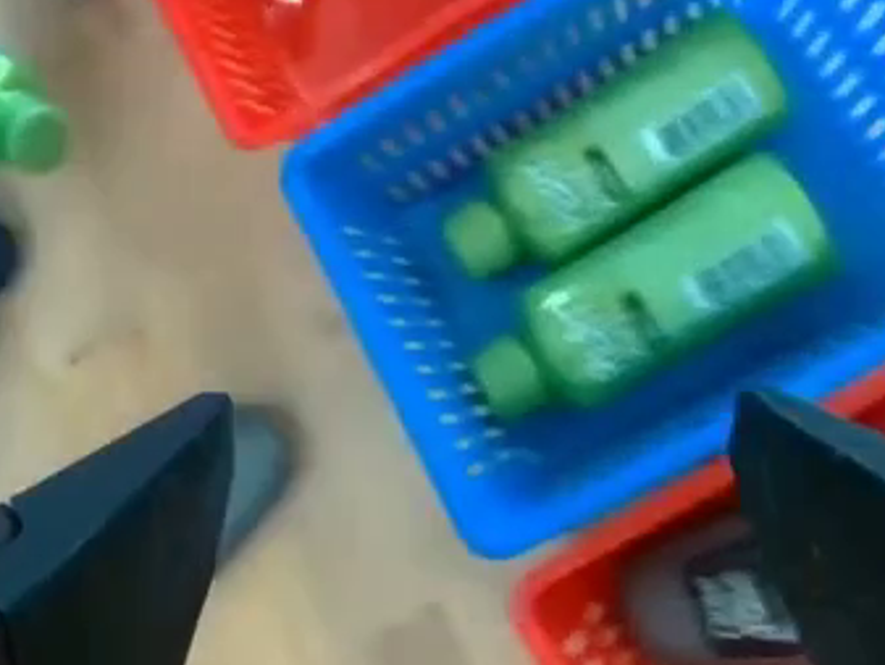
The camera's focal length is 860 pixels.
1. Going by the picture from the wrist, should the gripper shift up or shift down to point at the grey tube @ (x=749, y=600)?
Down
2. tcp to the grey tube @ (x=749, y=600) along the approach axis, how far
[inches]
2.7 in
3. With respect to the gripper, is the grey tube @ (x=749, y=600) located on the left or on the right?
Right
